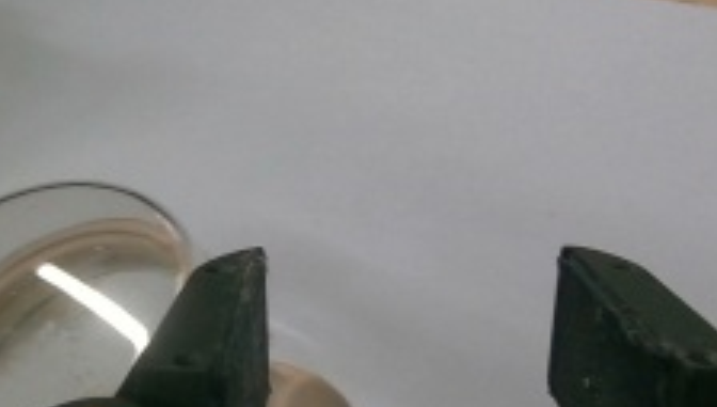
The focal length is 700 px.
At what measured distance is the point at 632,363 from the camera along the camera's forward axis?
7.7cm

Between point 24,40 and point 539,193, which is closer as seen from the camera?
point 539,193

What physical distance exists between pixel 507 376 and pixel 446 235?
69 mm

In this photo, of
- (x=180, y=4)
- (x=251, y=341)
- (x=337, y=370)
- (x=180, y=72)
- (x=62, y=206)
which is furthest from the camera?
(x=180, y=4)

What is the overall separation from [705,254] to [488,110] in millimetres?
120

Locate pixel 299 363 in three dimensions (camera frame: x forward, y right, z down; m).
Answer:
(0.254, -0.022, 0.059)

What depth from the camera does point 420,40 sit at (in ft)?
1.243

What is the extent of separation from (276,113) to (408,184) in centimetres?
9.3

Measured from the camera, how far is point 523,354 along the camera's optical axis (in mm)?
236

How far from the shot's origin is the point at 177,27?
44.5 cm

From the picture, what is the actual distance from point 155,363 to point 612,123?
10.70 inches

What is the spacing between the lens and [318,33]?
405mm

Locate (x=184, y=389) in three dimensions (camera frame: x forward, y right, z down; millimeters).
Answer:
(70, -18, 19)

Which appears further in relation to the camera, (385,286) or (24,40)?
(24,40)

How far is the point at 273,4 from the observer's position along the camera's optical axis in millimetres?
439

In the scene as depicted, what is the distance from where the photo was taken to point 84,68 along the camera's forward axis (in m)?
0.435

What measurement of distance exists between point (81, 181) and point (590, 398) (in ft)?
1.038

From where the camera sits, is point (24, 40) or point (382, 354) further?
point (24, 40)

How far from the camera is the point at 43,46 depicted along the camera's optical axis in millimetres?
466

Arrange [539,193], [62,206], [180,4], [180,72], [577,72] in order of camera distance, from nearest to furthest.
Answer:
[62,206] < [539,193] < [577,72] < [180,72] < [180,4]

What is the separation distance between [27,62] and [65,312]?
1.061 feet

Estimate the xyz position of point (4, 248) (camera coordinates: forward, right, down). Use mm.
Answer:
(184, -94, 12)

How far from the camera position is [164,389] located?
70mm
